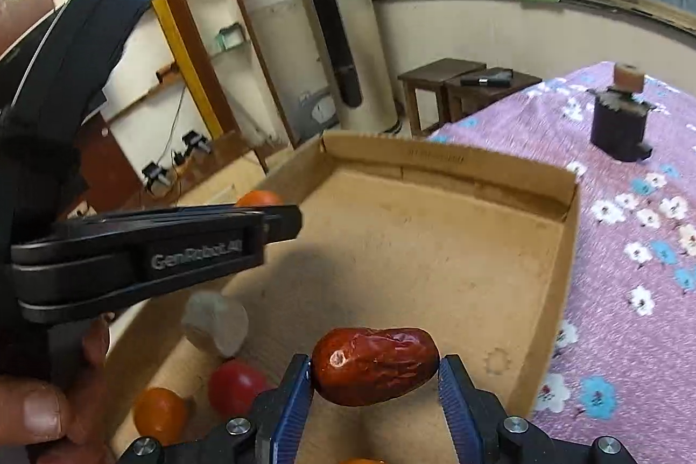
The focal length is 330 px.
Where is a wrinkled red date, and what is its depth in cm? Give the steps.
Pixel: (374, 365)
Endpoints: (375, 329), (375, 404)
Apparent size = 404 - 329 = 75 px
Actual size ~ 2.8 cm
Distance from the camera = focal length * actual size / apparent size = 330 * 2.8 / 75 = 12.3 cm
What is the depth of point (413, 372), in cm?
11.7
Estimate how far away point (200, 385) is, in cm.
16.8
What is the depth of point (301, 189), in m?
0.257
